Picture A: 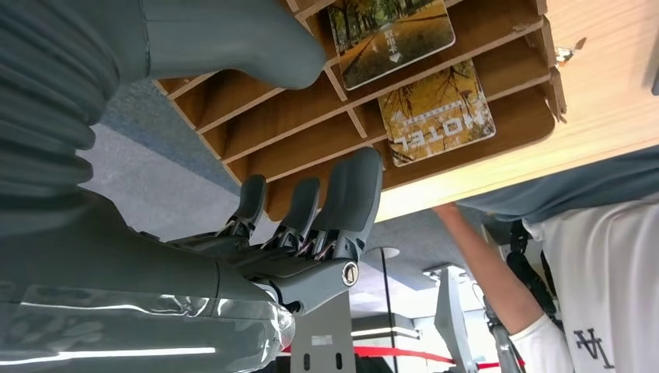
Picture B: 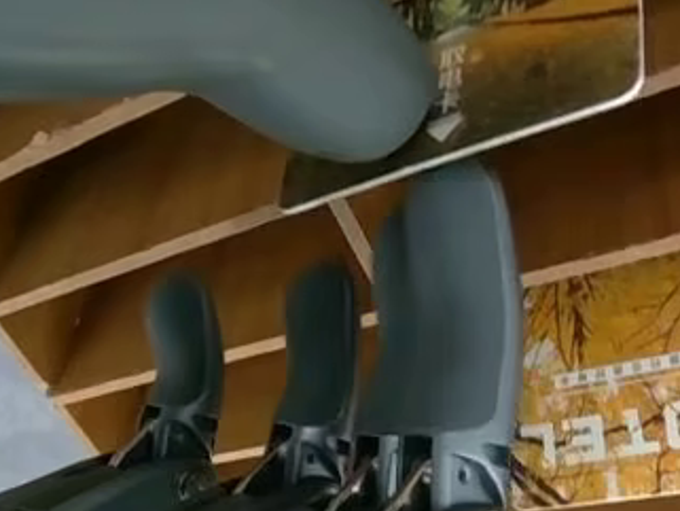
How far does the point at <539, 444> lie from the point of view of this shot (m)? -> Around 0.18 m.
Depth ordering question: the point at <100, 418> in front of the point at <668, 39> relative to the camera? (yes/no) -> no
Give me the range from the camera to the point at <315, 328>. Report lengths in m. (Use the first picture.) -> 1.32 m, roughly.
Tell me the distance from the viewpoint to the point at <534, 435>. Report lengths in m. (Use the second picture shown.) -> Estimated at 0.18 m.
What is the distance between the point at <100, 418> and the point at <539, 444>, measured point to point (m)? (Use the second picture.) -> roughly 0.13 m
